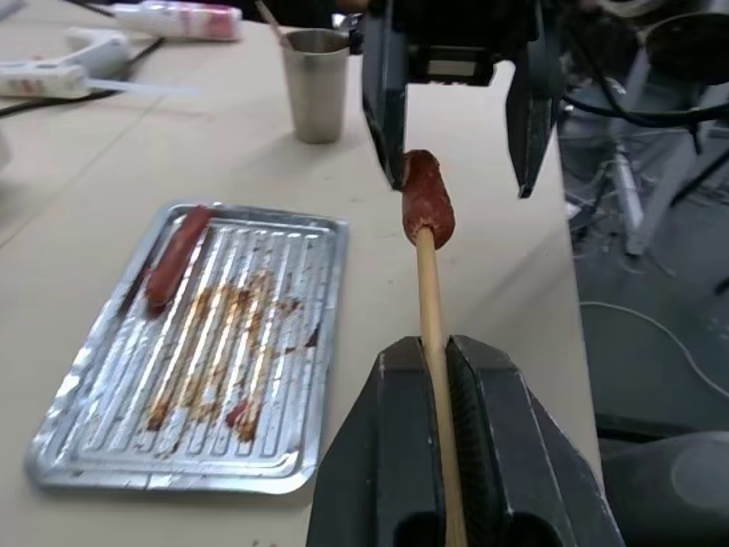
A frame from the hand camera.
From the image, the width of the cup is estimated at 2 inches.
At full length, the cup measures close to 4 inches.
